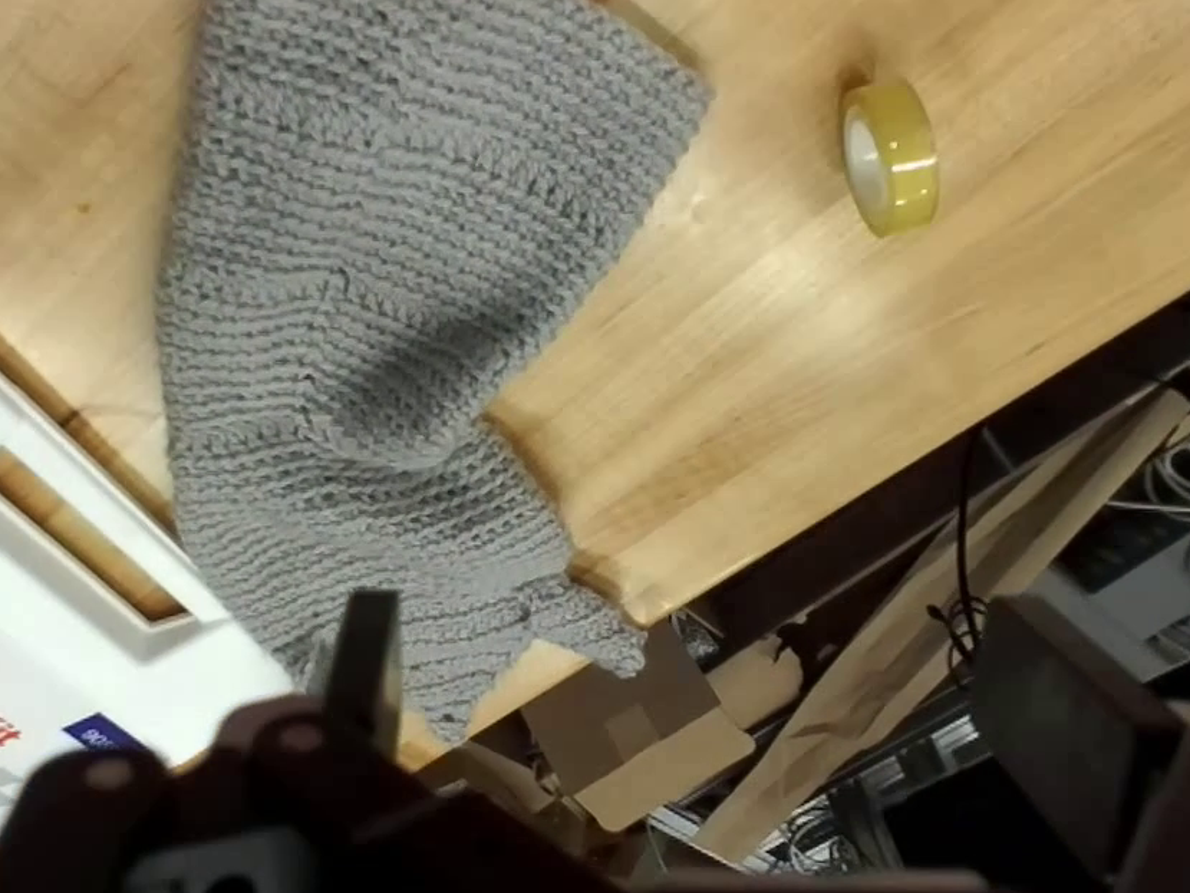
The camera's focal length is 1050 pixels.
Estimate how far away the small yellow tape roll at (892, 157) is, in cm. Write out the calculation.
Physical span ≈ 4.5 cm
Edge pixels: (878, 80), (901, 233)
Span in the image = √((901 − 878)² + (233 − 80)²) = 155 px
Distance = focal length × physical span / span in the image = 1050 × 4.5 / 155 = 30.5 cm
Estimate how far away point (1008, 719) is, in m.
0.151
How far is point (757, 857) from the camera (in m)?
2.235
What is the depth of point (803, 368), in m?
0.399
